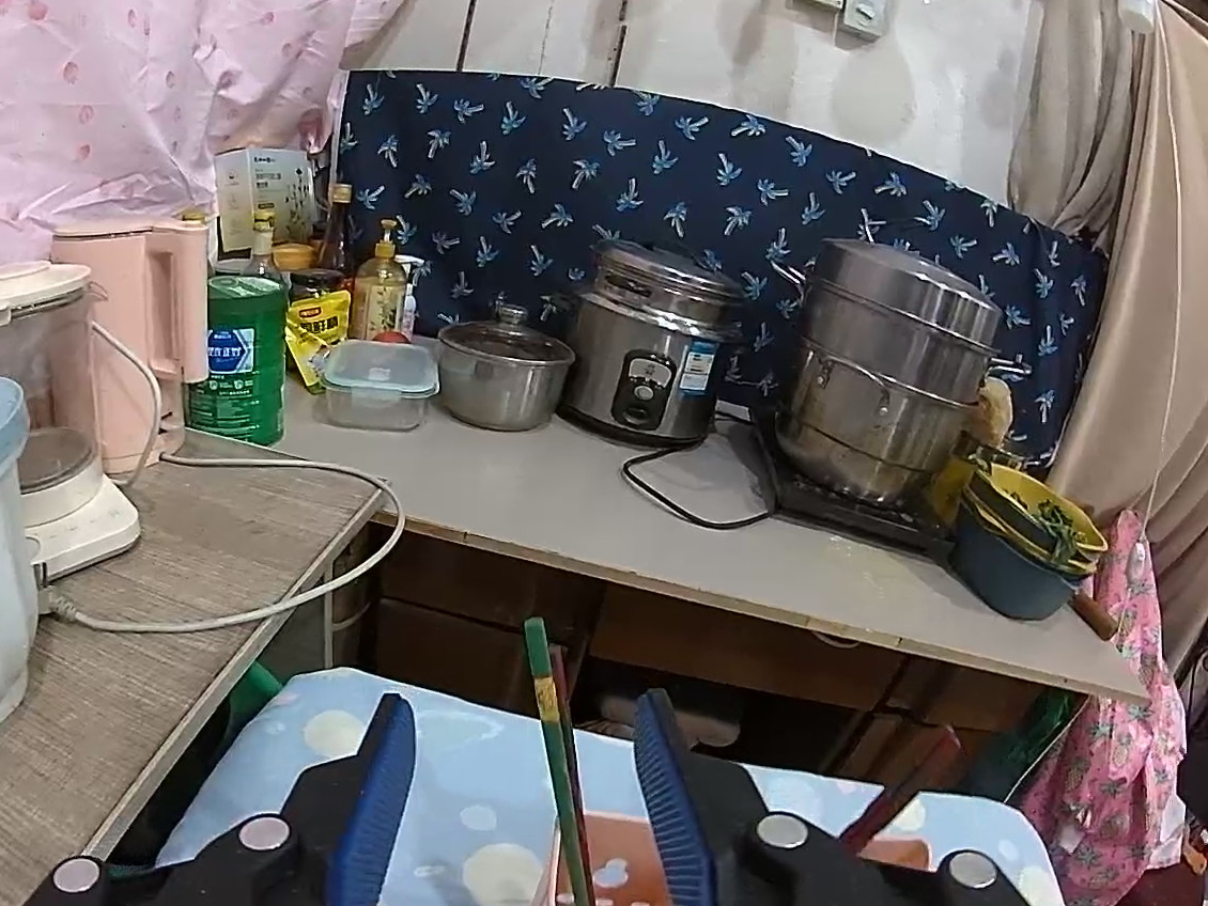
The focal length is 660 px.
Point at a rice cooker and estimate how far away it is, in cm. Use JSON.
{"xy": [653, 336], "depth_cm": 82.4}
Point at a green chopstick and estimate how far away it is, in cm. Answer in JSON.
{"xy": [582, 890], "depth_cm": 25.0}
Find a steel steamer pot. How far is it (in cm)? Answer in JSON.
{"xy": [896, 350], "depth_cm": 68.4}
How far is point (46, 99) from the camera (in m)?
0.403
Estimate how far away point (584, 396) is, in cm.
90.1
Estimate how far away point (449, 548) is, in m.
0.797
